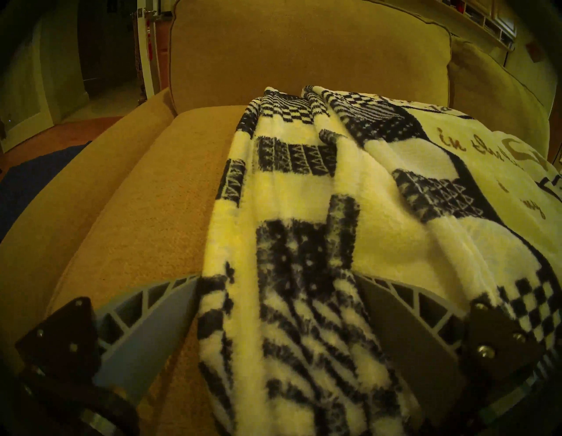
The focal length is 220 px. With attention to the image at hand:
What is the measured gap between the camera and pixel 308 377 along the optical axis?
2.64 inches

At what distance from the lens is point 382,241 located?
0.348ft

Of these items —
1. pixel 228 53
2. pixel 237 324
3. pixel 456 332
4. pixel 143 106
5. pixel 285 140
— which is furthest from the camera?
pixel 143 106

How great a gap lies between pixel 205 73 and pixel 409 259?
0.44m

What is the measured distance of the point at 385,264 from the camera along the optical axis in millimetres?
104

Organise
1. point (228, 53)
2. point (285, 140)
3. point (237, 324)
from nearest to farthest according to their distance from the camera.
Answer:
point (237, 324) < point (285, 140) < point (228, 53)

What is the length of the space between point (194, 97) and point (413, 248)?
443 mm

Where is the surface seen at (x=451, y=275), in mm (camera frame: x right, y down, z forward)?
(83, 28, 94)

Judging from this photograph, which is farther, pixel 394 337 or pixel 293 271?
pixel 293 271

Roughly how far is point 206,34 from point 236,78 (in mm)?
108

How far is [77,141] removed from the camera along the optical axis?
4.800ft

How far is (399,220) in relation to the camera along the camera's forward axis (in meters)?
0.11

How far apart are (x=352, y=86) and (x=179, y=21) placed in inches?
14.47

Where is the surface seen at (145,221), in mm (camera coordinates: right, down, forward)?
(-95, 2, 143)

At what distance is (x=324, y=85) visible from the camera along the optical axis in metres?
0.37

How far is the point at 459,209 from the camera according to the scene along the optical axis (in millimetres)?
118

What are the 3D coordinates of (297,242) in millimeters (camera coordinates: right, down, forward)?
(9, 12, 106)

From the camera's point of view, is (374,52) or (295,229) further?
(374,52)

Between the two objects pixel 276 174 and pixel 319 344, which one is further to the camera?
pixel 276 174

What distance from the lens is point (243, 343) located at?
0.08 m

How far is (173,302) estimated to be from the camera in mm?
80

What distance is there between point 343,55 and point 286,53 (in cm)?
10.6

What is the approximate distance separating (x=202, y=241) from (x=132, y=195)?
3.62 inches
